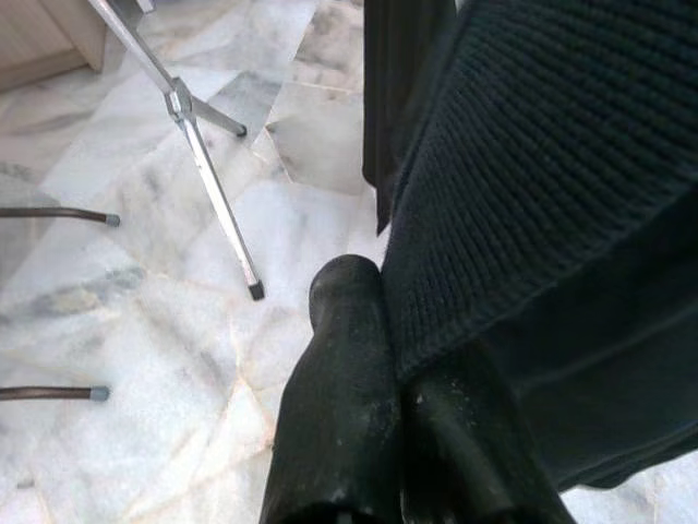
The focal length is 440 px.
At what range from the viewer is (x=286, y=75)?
1135 millimetres

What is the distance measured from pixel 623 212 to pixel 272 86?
3.848 ft

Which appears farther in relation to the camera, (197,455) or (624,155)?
(197,455)

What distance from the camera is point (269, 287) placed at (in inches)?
33.23

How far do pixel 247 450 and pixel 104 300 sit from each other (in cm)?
42.9

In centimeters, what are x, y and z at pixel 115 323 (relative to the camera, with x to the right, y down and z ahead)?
(-45.7, 11.4, 85.5)

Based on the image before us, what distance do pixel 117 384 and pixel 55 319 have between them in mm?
216

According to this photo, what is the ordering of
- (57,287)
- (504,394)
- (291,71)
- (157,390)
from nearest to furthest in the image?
1. (504,394)
2. (157,390)
3. (57,287)
4. (291,71)

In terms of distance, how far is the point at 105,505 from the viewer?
0.72 m

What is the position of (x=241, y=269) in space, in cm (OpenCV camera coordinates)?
(-21.2, 0.8, 86.7)

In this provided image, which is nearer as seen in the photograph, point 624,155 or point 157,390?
point 624,155

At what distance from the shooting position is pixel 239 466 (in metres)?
0.72

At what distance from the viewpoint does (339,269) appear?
0.09 m

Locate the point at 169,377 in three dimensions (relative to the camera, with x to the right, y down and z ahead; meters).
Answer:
(-0.324, 0.202, 0.792)

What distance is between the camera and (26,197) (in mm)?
1054

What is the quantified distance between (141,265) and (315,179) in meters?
0.40

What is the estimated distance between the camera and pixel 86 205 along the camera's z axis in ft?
3.31

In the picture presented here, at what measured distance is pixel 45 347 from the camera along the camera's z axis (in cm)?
85.6

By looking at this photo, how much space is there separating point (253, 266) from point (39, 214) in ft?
1.51

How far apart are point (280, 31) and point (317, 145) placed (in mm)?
478

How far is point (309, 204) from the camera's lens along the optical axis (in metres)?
0.92

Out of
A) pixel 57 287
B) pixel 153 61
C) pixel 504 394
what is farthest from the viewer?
pixel 57 287

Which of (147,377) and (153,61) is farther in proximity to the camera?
(147,377)
